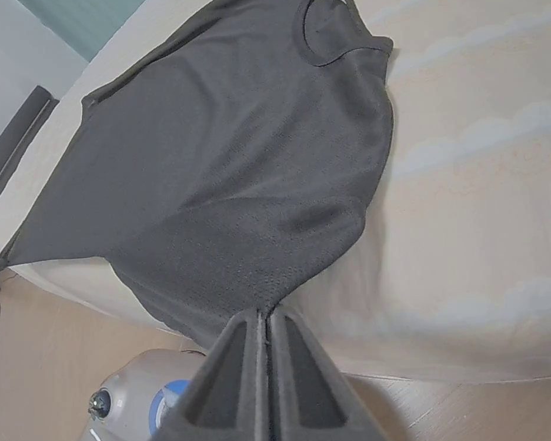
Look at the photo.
(1) distance from camera to the spot at [353, 30]? (Unit: cm)
Solution: 20.2 cm
(2) What is the depth value of the spot at [162, 17]? (Unit: cm)
Solution: 67.9 cm
(3) In this image, is the spot at [173, 63] over 17 cm away from the camera?
Solution: yes
